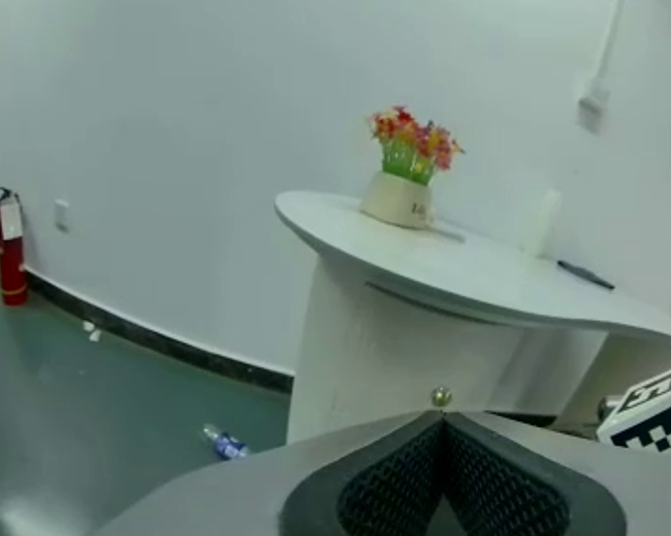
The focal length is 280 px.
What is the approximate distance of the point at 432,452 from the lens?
89 millimetres

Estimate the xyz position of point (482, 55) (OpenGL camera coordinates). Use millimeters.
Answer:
(376, 632, -632)

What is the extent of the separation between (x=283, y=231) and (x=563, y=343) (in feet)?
3.570

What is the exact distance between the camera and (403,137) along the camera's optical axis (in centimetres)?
42.3

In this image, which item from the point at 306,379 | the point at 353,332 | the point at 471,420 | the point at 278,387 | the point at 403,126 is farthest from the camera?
the point at 278,387

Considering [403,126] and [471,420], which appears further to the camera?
[403,126]

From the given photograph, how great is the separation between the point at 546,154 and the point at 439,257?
27.53 inches

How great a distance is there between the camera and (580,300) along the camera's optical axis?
31.6 cm

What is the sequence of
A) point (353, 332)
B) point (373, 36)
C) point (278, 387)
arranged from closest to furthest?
point (353, 332) < point (373, 36) < point (278, 387)

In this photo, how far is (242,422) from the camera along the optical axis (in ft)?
2.961

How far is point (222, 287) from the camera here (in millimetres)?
973

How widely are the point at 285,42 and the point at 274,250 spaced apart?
0.608m

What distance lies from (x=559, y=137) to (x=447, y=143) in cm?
58.6

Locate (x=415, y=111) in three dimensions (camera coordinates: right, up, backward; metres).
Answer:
(0.199, 0.444, -0.720)

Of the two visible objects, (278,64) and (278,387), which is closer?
(278,64)

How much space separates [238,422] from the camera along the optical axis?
900 mm

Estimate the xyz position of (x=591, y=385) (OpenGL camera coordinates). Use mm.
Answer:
(705, -354, -555)

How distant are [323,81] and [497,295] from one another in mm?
771

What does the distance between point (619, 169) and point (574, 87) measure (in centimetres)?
33.4

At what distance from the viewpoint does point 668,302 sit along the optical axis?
2.241 feet

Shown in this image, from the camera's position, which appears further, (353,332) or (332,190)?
(332,190)

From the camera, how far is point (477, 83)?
0.661m

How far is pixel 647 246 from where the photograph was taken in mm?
652
